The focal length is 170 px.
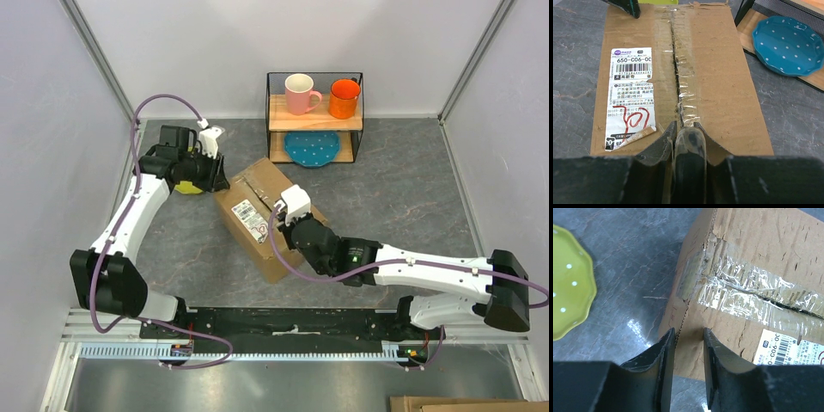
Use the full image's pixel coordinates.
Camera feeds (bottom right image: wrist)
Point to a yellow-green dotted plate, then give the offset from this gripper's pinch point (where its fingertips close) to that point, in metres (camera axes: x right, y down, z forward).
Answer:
(566, 279), offset (-0.207, -0.070, 0.125)

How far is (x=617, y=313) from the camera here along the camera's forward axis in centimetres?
30.6

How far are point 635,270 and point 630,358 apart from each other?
16.8 centimetres

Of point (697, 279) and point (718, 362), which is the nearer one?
point (718, 362)

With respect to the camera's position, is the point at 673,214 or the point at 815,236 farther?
the point at 673,214

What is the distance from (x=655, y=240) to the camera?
1.017 feet

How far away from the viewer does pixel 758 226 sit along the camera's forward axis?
0.550 ft

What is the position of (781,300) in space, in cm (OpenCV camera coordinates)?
(9.6, -1.0, 17.6)

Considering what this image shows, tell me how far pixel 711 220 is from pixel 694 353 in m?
0.119

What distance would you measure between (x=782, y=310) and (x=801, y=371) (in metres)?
0.163

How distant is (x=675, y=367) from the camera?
142 mm

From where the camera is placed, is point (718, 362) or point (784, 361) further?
point (784, 361)

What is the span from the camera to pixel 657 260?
0.314m

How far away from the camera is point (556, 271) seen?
10.62 inches

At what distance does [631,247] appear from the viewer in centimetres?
30.1

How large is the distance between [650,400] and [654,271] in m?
0.278

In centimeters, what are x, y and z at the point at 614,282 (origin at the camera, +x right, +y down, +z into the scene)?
(-13.9, -5.1, 30.0)

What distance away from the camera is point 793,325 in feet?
0.586
